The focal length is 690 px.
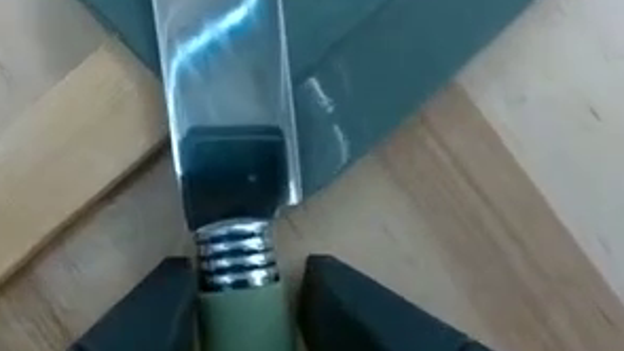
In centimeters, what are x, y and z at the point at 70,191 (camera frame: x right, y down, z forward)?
(-3.2, 0.2, 8.9)

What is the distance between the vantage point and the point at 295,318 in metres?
0.10

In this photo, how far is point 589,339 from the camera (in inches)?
3.95

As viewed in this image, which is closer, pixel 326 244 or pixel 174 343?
pixel 174 343

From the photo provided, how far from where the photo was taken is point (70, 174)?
0.290 feet

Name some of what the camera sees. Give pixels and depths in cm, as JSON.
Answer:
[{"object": "table knife", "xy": [212, 32], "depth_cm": 8.8}]

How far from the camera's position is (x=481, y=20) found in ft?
0.32

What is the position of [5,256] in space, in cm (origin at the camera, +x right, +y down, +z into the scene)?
(-4.1, 1.1, 8.7)

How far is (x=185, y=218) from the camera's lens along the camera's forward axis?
89mm

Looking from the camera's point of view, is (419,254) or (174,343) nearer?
(174,343)

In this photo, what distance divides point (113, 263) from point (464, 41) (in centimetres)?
5.6

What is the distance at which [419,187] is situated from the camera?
3.86 inches

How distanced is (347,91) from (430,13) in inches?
0.60

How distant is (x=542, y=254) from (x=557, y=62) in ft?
0.09

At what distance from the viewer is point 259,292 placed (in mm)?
90

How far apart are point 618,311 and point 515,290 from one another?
1.4cm

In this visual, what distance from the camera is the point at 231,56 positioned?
0.09 meters
